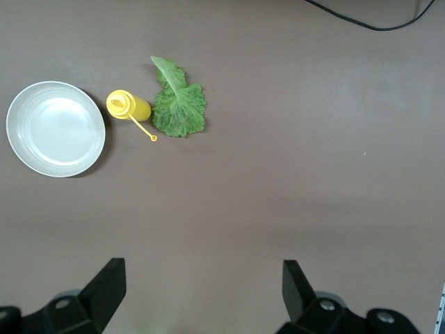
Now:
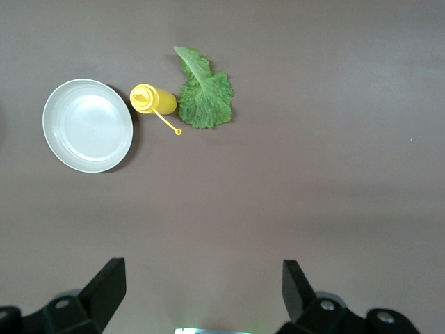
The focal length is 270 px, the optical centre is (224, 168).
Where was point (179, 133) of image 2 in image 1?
[154, 139]
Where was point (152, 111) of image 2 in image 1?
[128, 117]
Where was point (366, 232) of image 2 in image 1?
[326, 237]
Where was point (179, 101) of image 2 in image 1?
[153, 109]
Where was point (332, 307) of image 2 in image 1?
on the gripper
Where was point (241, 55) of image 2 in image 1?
[215, 69]
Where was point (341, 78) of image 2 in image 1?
[305, 96]
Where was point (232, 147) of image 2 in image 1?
[204, 156]
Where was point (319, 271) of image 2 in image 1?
hidden
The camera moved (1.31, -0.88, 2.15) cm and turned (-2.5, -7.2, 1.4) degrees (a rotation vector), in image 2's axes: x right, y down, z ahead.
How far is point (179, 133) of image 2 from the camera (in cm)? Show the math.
Match in image 1: (154, 139)
Lens distortion: small
Corrected for the turn = (154, 139) rotated by (2.5, 7.2, -1.4) degrees = (188, 129)
Disparity in x = 188 − 179 = 9 px, too small to triangulate
Estimated depth ≈ 45.4 cm
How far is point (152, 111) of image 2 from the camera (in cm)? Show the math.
Match in image 1: (128, 117)
Lens distortion: small
Corrected for the turn = (128, 117) rotated by (2.5, 7.2, -1.4) degrees = (163, 109)
Disparity in x = 163 − 152 = 11 px
Pixels from centre = 163 − 224 = -61 px
Depth = (focal length × move right − pixels from centre × move ahead) / disparity = (270 × 1.31 − (-61) × 2.15) / 11 = (353.7 − (-131.15)) / 11 = 484.85 / 11 = 44.1 cm
